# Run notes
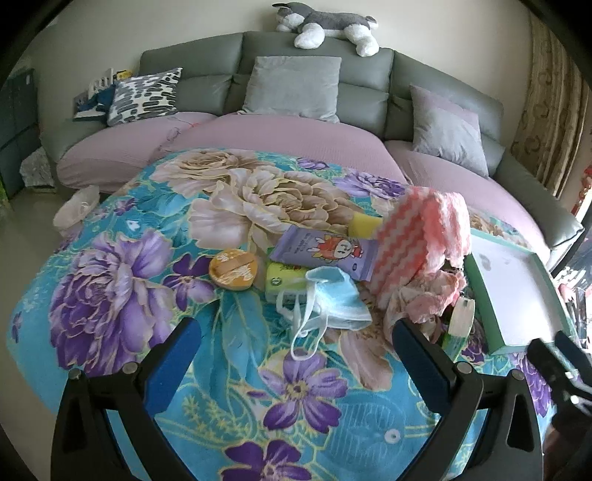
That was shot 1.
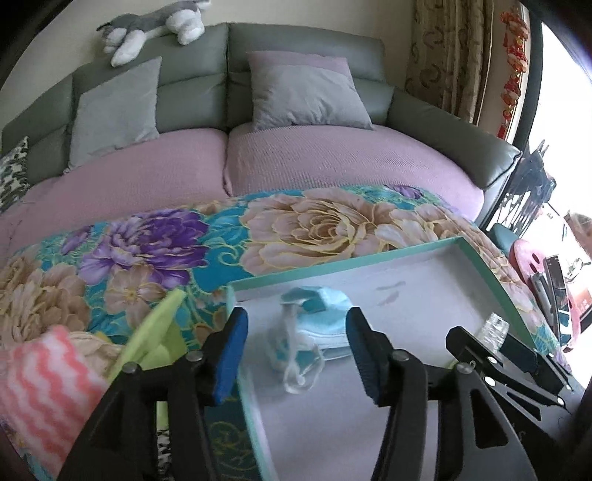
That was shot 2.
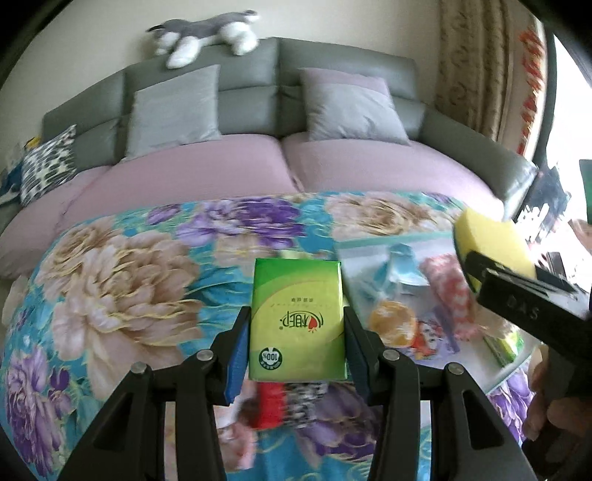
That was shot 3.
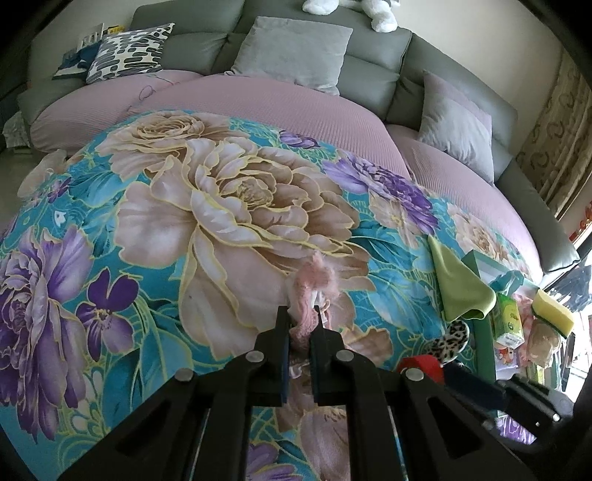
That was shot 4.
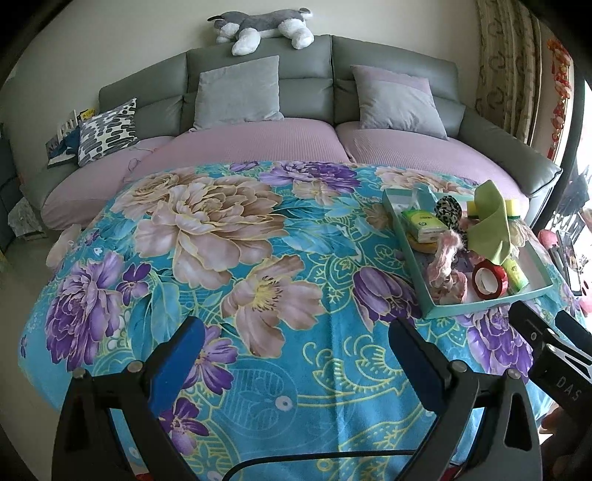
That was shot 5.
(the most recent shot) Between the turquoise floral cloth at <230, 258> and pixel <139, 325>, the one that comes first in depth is pixel <139, 325>.
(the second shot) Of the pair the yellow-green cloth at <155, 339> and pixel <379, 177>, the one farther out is pixel <379, 177>.
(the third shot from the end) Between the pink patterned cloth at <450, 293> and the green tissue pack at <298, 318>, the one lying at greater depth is the pink patterned cloth.
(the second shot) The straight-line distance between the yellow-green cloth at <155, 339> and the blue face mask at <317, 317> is 12.6 centimetres.
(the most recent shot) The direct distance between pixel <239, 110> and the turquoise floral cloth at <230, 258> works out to 79.2 centimetres.
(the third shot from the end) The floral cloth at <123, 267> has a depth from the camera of 27.1 centimetres.
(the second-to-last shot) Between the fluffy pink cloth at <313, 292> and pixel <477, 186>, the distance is 76.4 centimetres.
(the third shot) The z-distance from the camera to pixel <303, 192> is 50.8 centimetres.
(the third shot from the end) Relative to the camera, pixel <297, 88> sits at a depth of 79.6 centimetres.
